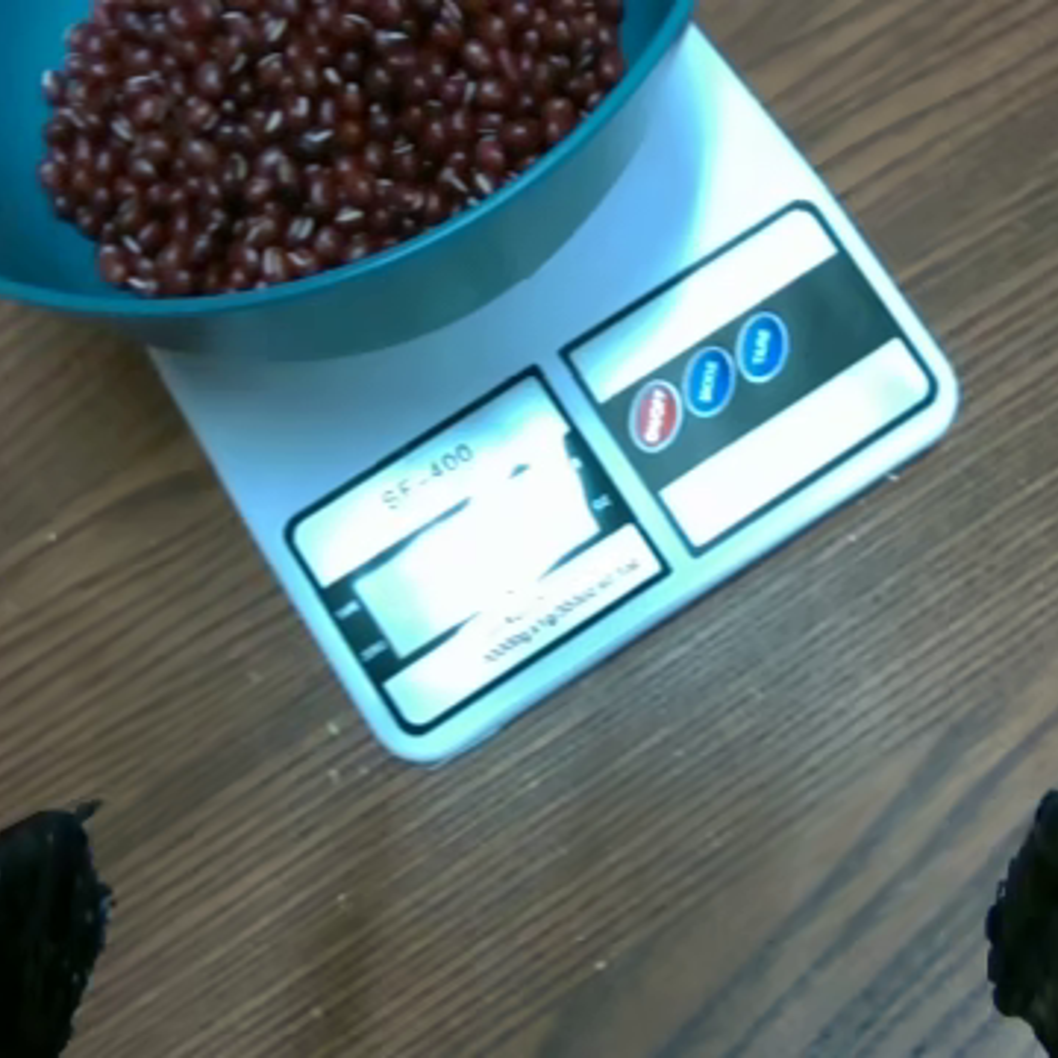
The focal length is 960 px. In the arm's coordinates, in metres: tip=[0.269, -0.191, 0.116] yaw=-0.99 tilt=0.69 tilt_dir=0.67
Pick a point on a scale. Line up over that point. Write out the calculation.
Scale: pixel (509, 480)
Spot straight below the gripper: (604, 810)
Offset right in the picture ≈ -0.020 m
Offset up in the picture ≈ 0.071 m
Picture right, in the arm's axes = (cos(yaw), sin(yaw)) = (cos(-0.99), sin(-0.99)) = (0.549, -0.836)
Picture up, in the arm's axes = (-sin(yaw), cos(yaw)) = (0.836, 0.549)
Move = offset right · picture right + offset up · picture up = -0.020 · (0.549, -0.836) + 0.071 · (0.836, 0.549) = (0.048, 0.056) m
New position = tip + move = (0.269, -0.191) + (0.048, 0.056) = (0.317, -0.135) m
Distance to move = √(0.048² + 0.056²) = 0.074 m
Lined up to begin with (within 0.02 m)? 0.074 ≥ 0.02, so no
